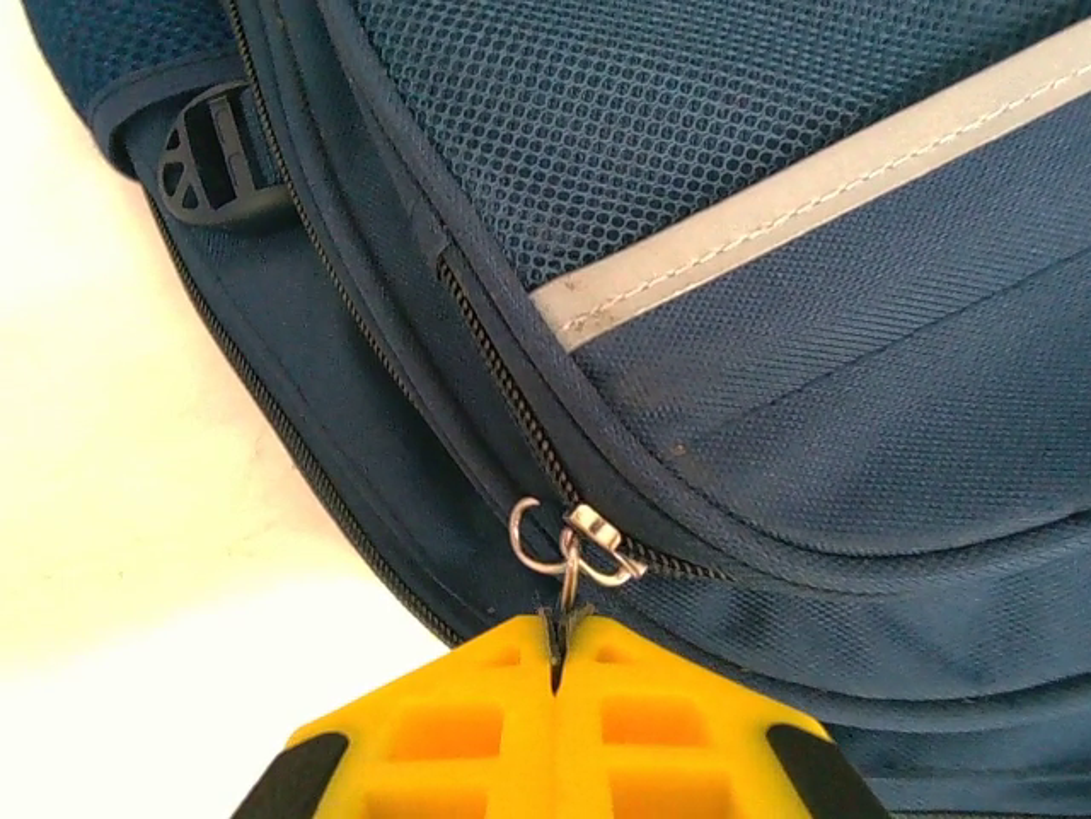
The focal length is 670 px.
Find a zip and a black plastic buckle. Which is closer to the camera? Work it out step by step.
Zip: pixel (665, 563), depth ~ 9.6 cm
Black plastic buckle: pixel (210, 188), depth ~ 14.5 cm
Comparison: 9.6 < 14.5
Answer: zip
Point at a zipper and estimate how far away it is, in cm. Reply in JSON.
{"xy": [312, 470], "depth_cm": 14.7}
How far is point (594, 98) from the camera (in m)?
0.094
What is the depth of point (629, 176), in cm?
9.3
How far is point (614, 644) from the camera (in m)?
0.082
